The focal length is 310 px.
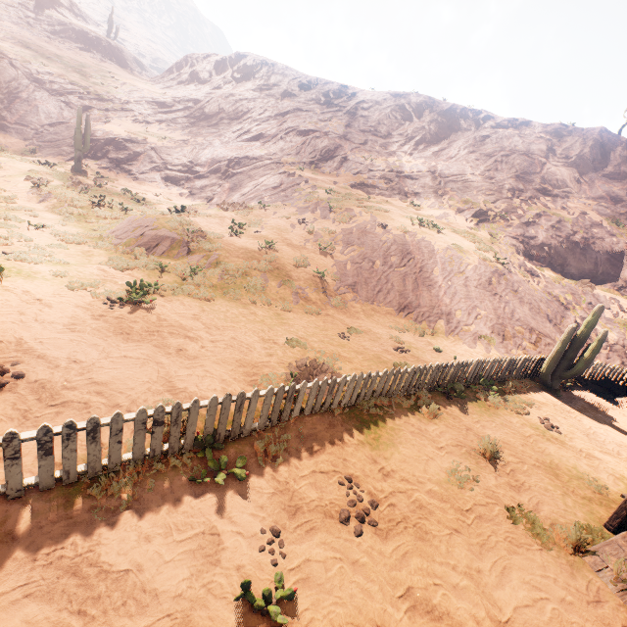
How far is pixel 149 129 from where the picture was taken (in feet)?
122

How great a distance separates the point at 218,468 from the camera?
4.75 meters

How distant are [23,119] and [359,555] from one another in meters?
47.8

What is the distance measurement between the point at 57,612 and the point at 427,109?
51.5 meters

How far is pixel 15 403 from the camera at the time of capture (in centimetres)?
490

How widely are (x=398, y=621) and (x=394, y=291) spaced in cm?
1282

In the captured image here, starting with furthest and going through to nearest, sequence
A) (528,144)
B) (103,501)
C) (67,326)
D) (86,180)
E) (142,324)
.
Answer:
(528,144) → (86,180) → (142,324) → (67,326) → (103,501)

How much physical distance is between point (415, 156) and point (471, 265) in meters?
24.5

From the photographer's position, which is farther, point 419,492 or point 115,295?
point 115,295

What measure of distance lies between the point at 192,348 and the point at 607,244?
3013 centimetres

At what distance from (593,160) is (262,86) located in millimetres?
43819

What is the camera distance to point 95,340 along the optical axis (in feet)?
22.0

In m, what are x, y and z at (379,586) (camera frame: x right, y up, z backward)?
(0.84, -3.47, -3.99)

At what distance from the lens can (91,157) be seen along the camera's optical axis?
1197 inches

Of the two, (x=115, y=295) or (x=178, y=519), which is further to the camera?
(x=115, y=295)

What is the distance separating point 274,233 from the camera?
54.8 ft

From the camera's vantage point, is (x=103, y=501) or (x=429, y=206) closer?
(x=103, y=501)

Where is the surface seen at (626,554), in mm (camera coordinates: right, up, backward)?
(4883, -3752, -4891)

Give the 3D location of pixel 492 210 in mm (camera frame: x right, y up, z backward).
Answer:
(14775, 8541, -25906)

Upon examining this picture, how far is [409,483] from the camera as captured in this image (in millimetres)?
5609

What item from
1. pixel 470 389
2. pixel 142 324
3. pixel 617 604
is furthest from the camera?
pixel 470 389

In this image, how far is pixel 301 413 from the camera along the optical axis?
20.7 ft

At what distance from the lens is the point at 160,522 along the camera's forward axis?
397 cm
